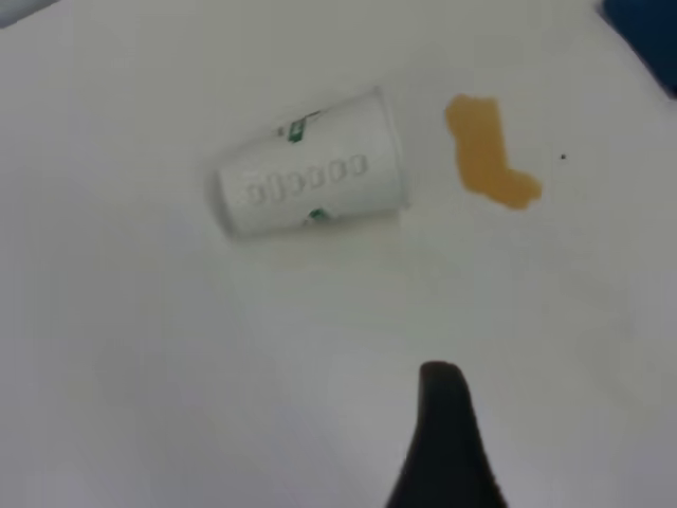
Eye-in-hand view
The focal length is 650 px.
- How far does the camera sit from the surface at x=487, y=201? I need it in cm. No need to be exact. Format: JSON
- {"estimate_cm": 53}
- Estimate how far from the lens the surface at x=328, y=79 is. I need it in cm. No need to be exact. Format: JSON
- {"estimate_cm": 56}
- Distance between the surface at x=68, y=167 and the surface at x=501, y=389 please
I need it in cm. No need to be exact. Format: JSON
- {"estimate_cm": 39}
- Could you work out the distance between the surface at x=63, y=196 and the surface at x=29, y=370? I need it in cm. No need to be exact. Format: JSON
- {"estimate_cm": 14}
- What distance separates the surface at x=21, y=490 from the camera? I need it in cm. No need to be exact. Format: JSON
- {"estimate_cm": 48}
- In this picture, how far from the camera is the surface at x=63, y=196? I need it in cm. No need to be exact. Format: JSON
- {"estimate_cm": 53}
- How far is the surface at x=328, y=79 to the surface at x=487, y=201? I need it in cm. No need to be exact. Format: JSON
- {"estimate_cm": 17}
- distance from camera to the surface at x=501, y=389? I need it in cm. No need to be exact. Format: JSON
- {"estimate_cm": 50}
